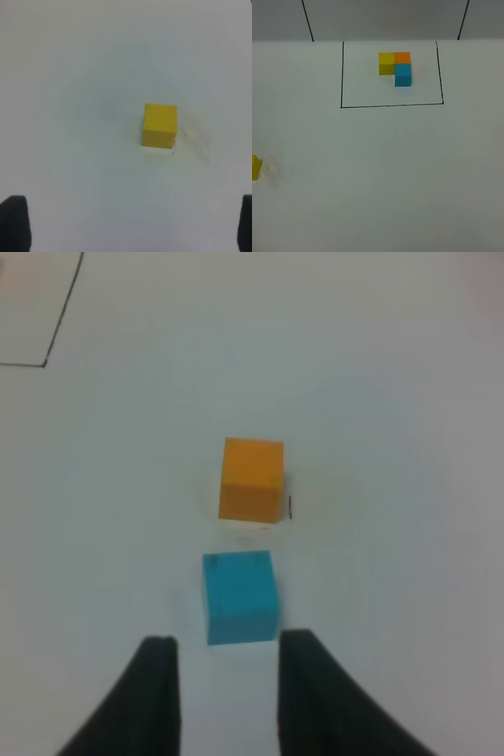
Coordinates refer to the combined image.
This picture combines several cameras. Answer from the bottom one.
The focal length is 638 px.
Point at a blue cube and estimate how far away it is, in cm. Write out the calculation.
Position in the image: (240, 597)
Edges: (240, 553), (244, 641)
Apparent size = √((244 - 240)² + (641 - 553)²) = 88 px
Physical size ≈ 5.2 cm
Distance from the camera = focal length × physical size / apparent size = 638 × 5.2 / 88 = 37.7 cm
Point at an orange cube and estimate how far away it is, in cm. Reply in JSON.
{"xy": [253, 478], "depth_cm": 40.5}
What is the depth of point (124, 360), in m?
0.531
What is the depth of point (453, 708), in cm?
10.2
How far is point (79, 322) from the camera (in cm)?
56.0
